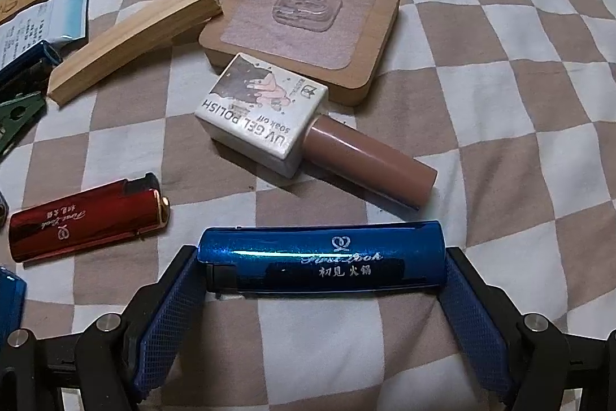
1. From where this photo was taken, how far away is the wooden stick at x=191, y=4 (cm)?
Somewhere near 12.8 cm.
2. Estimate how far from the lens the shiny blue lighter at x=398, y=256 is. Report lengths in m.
I'd estimate 0.102 m.
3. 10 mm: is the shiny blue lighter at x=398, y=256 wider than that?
Yep
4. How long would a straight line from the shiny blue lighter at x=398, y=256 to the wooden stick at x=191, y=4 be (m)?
The distance is about 0.125 m.
